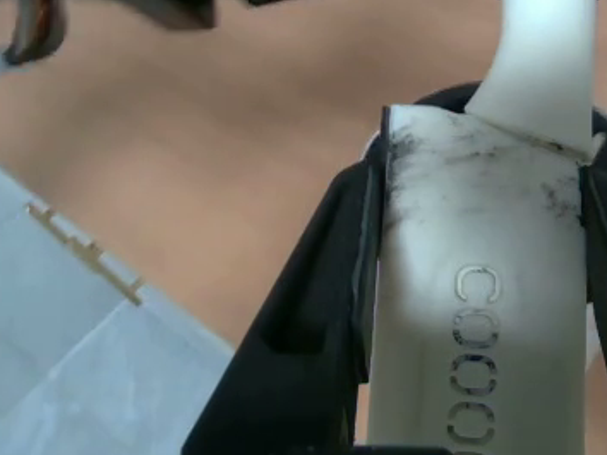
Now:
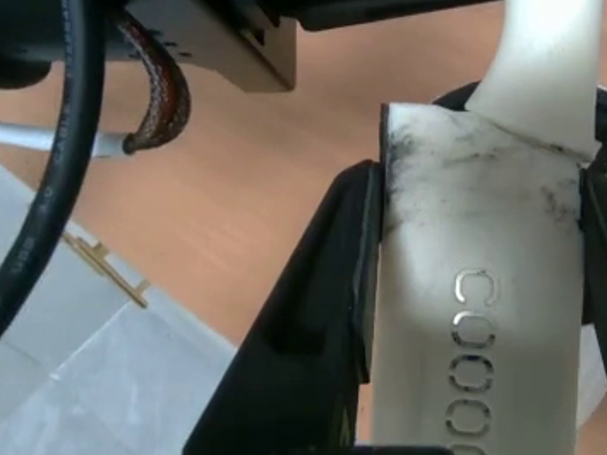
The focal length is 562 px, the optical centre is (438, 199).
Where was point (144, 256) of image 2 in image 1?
[135, 256]
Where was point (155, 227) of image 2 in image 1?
[145, 227]
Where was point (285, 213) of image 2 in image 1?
[272, 213]
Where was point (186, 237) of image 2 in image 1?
[175, 237]
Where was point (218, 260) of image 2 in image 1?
[207, 259]
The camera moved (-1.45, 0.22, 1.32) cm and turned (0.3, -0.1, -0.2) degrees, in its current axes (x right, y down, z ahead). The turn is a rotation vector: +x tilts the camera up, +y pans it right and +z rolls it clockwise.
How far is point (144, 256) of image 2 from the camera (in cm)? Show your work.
Match in image 1: (135, 256)
Lens distortion: small
With the camera's turn undone = (135, 256) rotated by (-0.3, 0.1, 0.2) degrees = (136, 258)
Disparity in x = 136 - 144 = -8 px, too small to triangulate
Depth by eye ≈ 49.5 cm
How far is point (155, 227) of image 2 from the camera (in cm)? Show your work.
Match in image 1: (145, 227)
Lens distortion: small
With the camera's turn undone = (145, 227) rotated by (-0.3, 0.1, 0.2) degrees = (146, 229)
Disparity in x = 146 - 155 = -9 px, too small to triangulate
Depth by eye ≈ 51.5 cm
